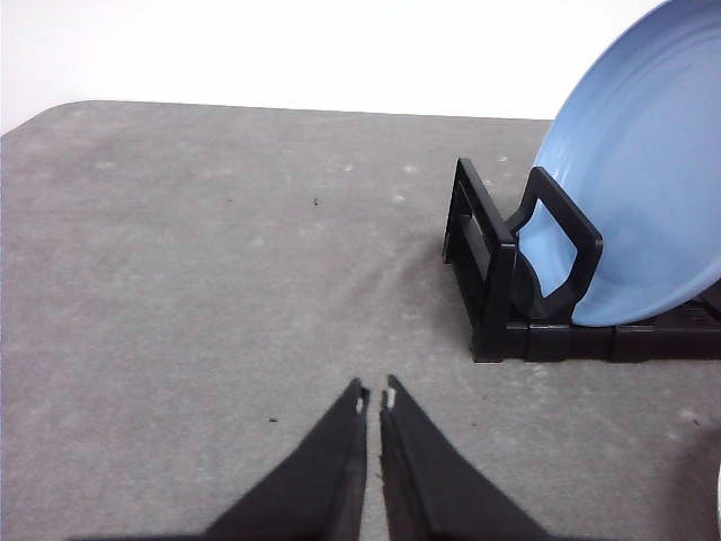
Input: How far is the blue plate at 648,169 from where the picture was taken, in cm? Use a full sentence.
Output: The z-distance from the camera to the blue plate at 648,169 is 31.7 cm.
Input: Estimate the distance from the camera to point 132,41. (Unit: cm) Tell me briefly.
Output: The image puts point 132,41 at a depth of 65.1 cm.
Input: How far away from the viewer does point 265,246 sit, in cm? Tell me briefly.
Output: Along the camera's viewing axis, point 265,246 is 39.8 cm out.
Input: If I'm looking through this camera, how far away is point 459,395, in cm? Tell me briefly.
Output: Point 459,395 is at a depth of 27.8 cm.
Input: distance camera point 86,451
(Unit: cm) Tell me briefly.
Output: From the lens, point 86,451 is about 23.7 cm away.
